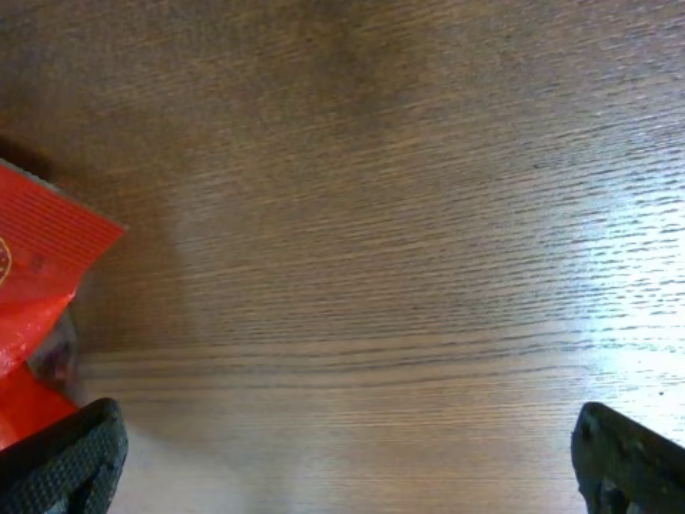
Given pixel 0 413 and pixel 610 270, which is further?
pixel 0 413

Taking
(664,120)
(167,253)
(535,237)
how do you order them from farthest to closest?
(167,253), (535,237), (664,120)

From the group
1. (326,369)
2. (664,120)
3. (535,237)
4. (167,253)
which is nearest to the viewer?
(664,120)

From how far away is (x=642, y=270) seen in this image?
14.9cm

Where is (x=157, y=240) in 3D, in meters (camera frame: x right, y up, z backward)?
(-0.071, 0.006, -0.179)

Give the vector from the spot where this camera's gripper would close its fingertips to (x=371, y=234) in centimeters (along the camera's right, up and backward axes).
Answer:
(0.9, 4.2, -6.5)

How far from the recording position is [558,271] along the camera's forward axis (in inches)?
6.12

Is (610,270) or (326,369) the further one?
(326,369)

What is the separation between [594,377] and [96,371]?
0.754ft

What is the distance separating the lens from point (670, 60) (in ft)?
0.380

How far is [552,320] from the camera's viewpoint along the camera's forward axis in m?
0.167

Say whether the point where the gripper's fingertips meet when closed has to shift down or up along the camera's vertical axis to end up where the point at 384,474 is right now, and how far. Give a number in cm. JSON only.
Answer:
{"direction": "down", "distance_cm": 7.8}

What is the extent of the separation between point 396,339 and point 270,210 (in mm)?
71

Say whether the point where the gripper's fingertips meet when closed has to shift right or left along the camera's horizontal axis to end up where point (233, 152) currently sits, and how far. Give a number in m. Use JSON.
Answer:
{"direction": "left", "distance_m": 0.037}

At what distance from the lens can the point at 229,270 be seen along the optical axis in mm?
181

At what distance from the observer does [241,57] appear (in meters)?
0.135

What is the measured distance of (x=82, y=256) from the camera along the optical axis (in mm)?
165

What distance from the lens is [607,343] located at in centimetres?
16.8

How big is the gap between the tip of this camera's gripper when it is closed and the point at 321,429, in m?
0.142

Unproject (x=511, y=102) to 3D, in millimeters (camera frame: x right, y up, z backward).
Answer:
(47, 43, -128)

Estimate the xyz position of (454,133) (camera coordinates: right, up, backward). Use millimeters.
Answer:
(33, 36, -136)

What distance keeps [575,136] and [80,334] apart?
0.731ft

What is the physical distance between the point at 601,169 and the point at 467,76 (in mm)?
48

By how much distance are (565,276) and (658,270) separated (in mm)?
28

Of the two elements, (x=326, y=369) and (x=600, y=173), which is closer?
(x=600, y=173)

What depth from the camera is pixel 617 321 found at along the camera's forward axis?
0.532ft

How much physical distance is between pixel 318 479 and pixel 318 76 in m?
0.211
